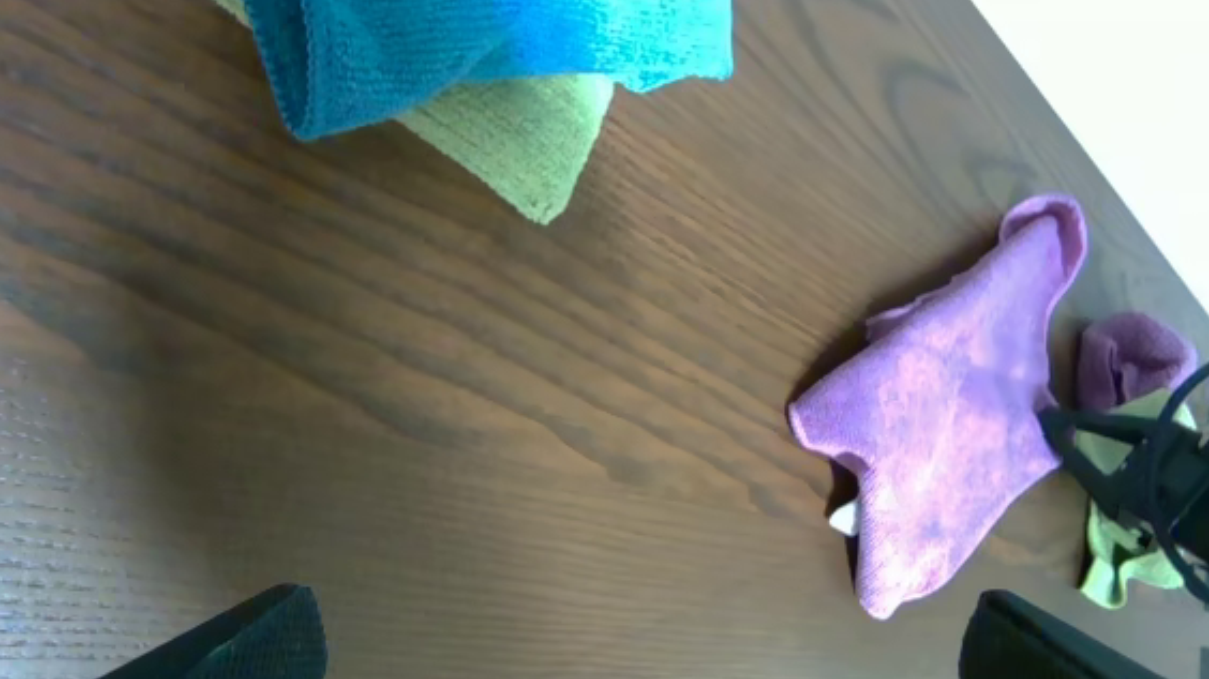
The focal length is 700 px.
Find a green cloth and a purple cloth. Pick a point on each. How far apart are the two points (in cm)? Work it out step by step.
Green cloth: at (1128, 564), depth ≈ 59.0 cm
Purple cloth: at (1137, 356), depth ≈ 56.0 cm
Difference in the image plane ≈ 17.8 cm
Depth difference = 59.0 - 56.0 = 3.0 cm
Distance = √(difference in the image plane² + depth difference²) = √(17.8² + 3.0²) = 18.1 cm
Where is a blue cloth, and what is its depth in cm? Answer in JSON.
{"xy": [365, 50], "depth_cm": 14.5}
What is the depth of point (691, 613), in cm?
29.0
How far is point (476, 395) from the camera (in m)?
0.228
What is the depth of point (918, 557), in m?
0.377
